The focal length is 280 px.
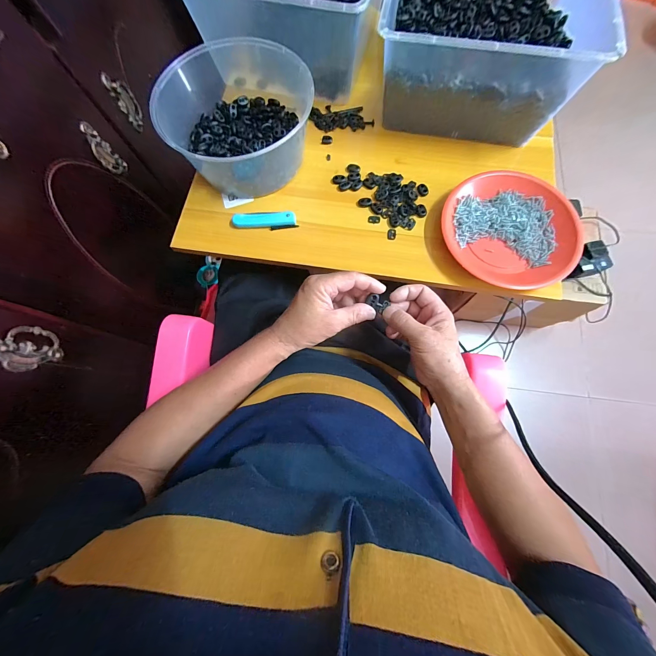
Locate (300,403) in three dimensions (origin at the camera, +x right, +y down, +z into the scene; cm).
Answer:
(-2.9, 8.0, 29.5)

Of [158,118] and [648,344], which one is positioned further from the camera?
[648,344]

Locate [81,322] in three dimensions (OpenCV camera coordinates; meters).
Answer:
(-0.420, -0.009, 0.473)

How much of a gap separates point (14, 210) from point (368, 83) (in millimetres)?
600

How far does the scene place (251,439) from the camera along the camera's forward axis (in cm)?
27.5

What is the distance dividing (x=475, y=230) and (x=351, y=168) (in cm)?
22.5

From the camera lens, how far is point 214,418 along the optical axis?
0.323 m

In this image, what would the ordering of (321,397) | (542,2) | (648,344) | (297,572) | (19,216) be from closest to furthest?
(297,572), (321,397), (19,216), (542,2), (648,344)

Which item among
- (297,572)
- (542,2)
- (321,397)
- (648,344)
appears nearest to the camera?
(297,572)

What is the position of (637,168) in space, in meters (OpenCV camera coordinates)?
(1.568, -0.811, 1.409)

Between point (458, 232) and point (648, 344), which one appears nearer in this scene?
point (458, 232)

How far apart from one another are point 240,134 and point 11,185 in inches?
12.30

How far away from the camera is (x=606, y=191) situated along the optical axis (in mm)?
1563

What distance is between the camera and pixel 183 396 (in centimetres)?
31.3

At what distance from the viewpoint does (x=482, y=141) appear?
0.480 metres

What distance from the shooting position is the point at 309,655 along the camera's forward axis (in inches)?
5.09

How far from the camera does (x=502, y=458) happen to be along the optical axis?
1.010 feet

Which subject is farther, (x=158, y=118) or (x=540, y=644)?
(x=158, y=118)

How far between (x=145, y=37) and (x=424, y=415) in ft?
2.727

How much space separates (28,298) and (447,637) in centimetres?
57.5

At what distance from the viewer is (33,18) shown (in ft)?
1.162

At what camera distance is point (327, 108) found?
506 millimetres

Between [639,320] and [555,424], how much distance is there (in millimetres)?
1187
